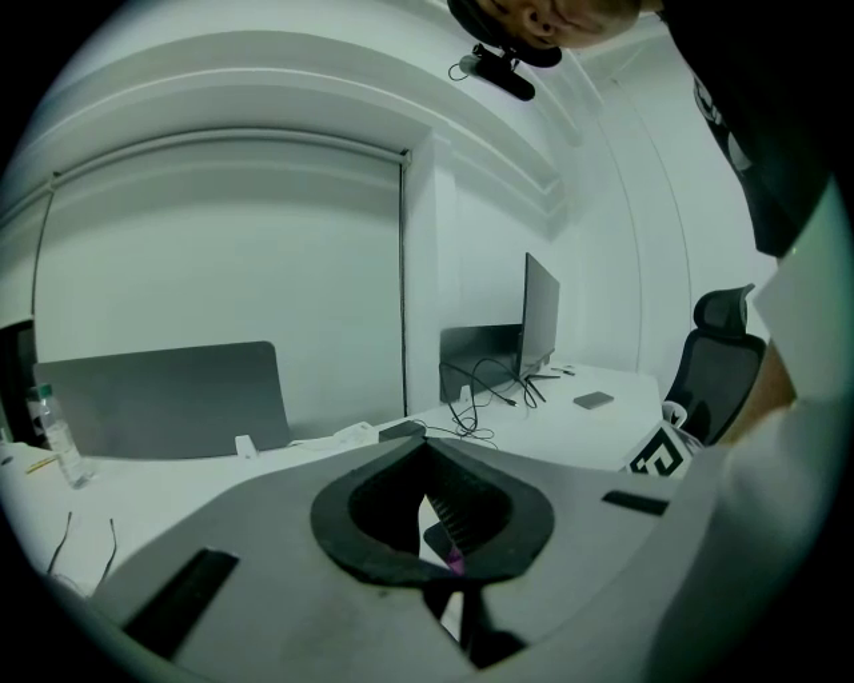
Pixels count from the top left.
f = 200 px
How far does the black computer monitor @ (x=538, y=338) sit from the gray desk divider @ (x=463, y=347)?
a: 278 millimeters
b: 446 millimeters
a: 278 millimeters
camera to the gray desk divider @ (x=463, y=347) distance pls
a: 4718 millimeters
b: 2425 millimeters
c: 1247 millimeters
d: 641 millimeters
d: 641 millimeters
